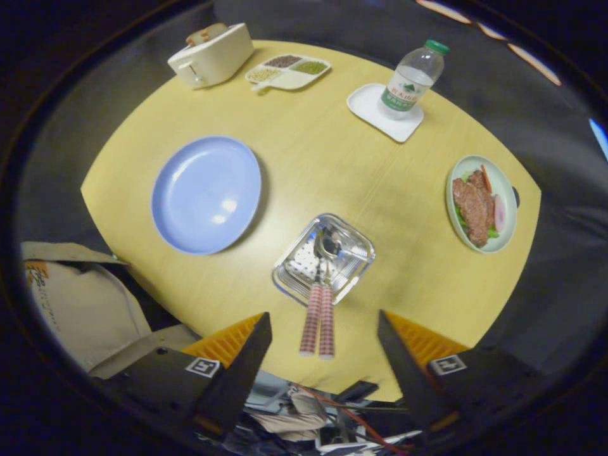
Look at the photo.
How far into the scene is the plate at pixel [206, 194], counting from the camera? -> 32.1 centimeters
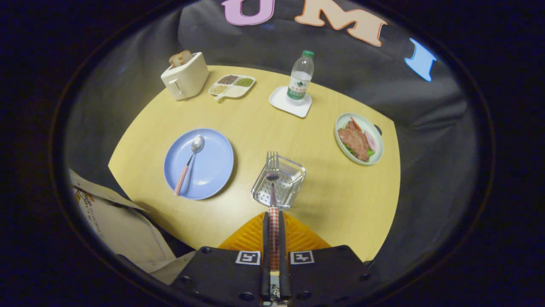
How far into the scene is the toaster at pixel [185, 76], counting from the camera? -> 32.6 centimeters
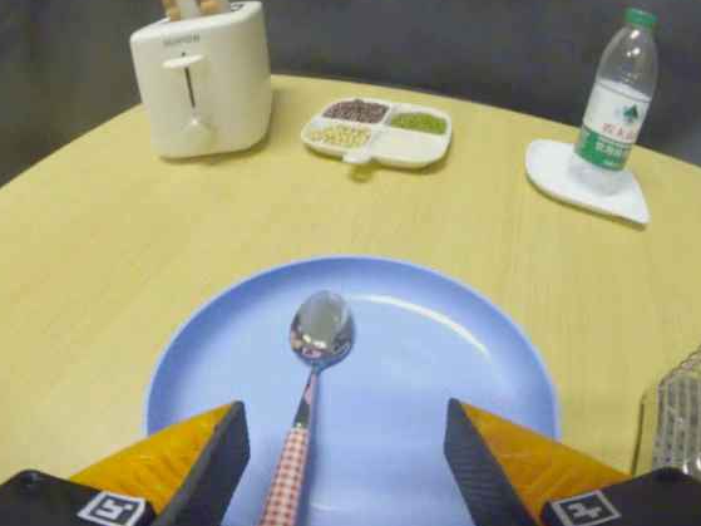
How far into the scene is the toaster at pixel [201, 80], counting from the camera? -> 34.9 centimeters
